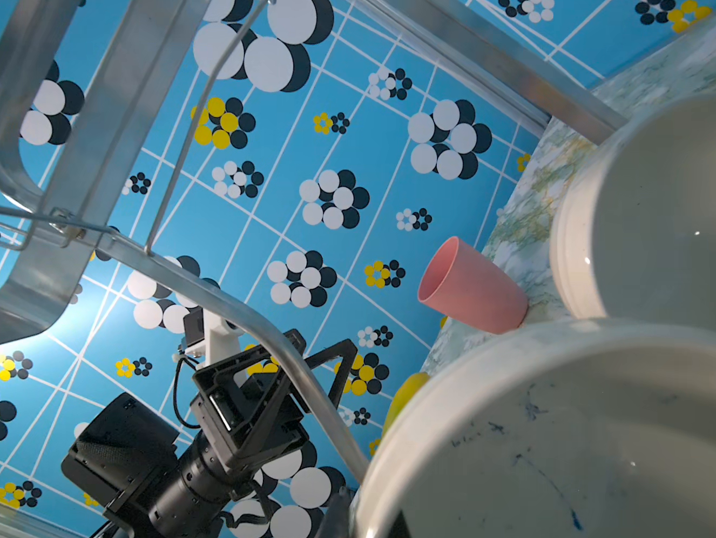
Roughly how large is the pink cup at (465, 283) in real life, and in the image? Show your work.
Real span ≈ 12.1 cm
Edge pixels: (429, 264), (524, 316)
Span in pixels = √((524 − 429)² + (316 − 264)²) = 108 px
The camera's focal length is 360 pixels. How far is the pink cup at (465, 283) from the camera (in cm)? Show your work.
Depth = focal length × real span ÷ span in pixels = 360 × 12.1 ÷ 108 = 40.3 cm
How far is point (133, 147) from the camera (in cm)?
18.6
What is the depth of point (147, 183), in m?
0.606
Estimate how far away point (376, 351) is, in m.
0.678
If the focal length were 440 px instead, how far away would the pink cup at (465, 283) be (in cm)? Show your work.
Depth = focal length × real span ÷ span in pixels = 440 × 12.1 ÷ 108 = 49.3 cm
